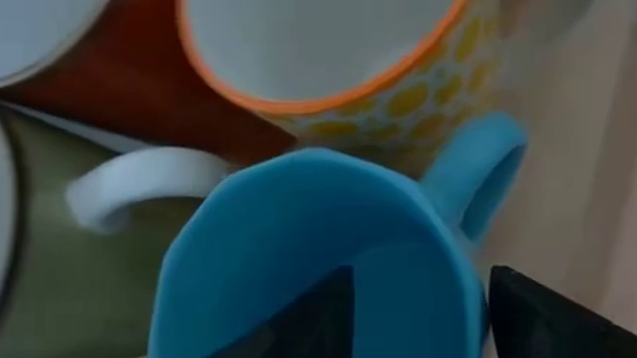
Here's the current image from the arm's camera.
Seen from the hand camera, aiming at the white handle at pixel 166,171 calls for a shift up.
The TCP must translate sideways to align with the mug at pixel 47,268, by 101 mm left.
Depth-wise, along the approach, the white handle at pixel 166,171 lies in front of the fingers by 22 mm.
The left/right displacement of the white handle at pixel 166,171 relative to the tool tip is 70 mm left.
